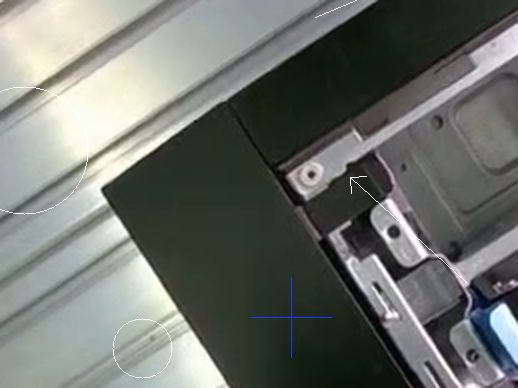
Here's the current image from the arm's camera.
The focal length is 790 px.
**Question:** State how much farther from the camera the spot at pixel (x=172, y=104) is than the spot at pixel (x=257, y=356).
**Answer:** 7.4 inches

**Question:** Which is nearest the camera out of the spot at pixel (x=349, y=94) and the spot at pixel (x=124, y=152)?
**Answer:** The spot at pixel (x=349, y=94)

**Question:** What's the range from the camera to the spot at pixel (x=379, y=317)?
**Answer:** 7.2 inches

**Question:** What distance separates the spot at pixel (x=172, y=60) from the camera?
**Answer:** 14.6 inches

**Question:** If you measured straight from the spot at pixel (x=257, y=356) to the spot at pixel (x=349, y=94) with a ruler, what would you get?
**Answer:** 2.5 inches

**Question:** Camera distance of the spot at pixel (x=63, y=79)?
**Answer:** 15.0 inches

